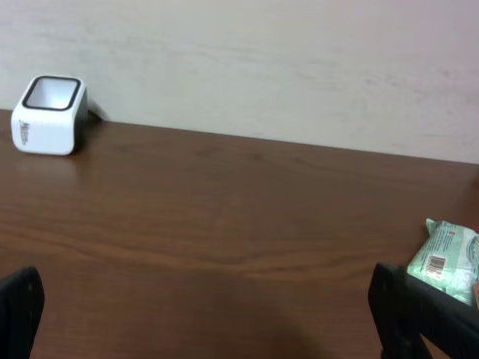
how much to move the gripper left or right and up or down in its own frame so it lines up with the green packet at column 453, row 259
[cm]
Right: 26.3 cm; down: 14.5 cm
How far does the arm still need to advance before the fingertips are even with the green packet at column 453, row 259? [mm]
199 mm
